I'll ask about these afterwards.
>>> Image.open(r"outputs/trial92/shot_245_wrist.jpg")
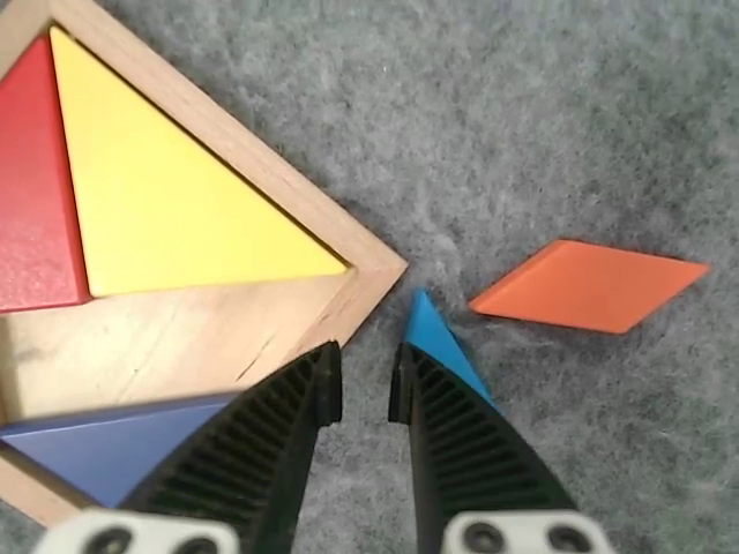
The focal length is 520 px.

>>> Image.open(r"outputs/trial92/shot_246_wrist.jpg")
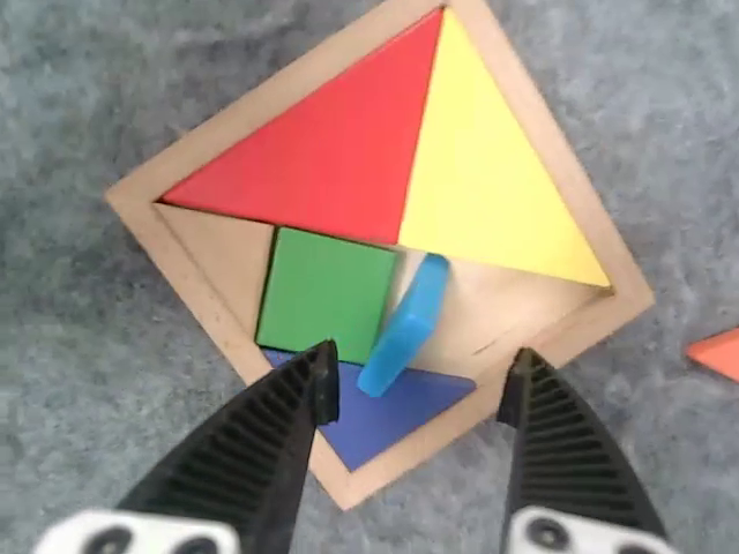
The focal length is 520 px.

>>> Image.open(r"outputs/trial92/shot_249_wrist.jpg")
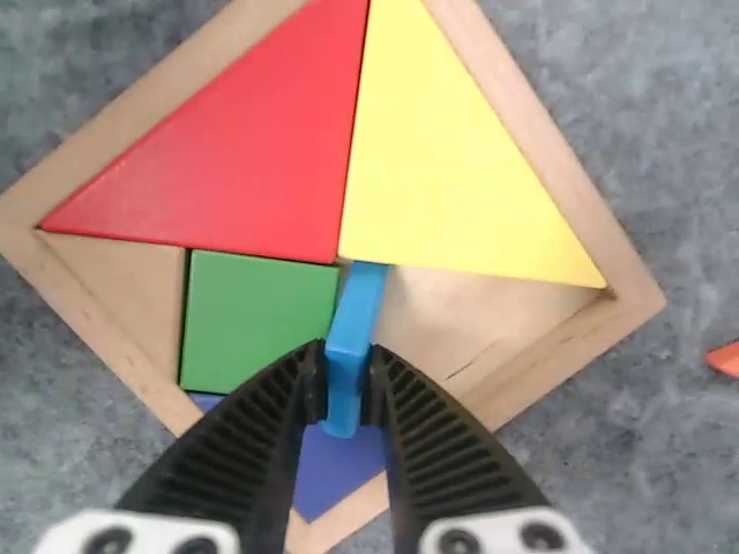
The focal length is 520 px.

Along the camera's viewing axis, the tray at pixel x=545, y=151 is 125 mm out.
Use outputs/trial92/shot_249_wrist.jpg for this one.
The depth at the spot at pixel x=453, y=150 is 123 mm.
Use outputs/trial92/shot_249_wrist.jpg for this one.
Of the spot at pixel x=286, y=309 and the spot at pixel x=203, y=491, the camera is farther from the spot at pixel x=286, y=309.
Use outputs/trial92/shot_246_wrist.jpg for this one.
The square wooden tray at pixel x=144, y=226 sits 148 mm from the camera.
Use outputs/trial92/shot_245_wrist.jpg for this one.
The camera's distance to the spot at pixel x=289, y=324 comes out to 152 mm.
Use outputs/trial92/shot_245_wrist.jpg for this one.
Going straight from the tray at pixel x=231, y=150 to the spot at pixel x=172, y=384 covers 69 mm.
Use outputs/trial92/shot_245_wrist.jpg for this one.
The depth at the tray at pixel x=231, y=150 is 139 mm.
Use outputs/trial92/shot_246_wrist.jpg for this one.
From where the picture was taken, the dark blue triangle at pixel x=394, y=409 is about 162 mm away.
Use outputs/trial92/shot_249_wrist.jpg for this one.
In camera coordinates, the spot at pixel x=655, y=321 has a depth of 144 mm.
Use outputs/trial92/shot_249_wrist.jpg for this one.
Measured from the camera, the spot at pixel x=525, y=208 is 127 mm away.
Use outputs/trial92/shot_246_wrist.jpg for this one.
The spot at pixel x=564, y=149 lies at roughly 157 mm from the camera.
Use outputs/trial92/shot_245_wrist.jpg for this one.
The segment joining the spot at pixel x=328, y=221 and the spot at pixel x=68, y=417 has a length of 91 mm.
